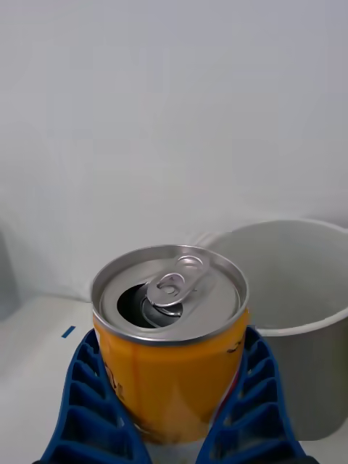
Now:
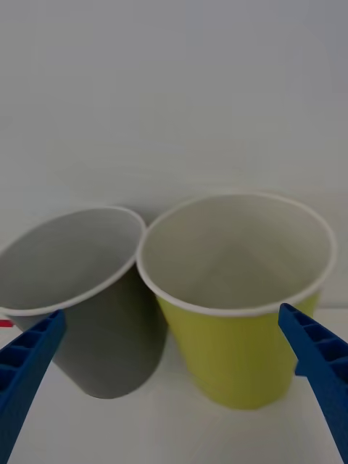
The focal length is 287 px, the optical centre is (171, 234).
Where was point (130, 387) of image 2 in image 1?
[323, 432]
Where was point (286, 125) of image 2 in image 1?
out of view
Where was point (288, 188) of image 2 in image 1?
out of view
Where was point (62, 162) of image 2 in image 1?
[258, 167]
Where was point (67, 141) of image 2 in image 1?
[268, 144]
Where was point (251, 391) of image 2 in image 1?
out of view
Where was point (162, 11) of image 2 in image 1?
out of view
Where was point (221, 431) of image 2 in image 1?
out of view
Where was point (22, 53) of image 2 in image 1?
[238, 55]
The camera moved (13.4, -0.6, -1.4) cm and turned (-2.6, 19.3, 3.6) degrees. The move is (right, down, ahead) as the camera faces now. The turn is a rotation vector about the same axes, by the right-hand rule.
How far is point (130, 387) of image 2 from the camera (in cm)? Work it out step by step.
In image 1: (323, 432)
Lens distortion: too large to triangulate
Depth by eye ≈ 41.7 cm
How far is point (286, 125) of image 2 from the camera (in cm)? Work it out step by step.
In image 1: out of view, so can't triangulate
Depth by eye ≈ 33.0 cm
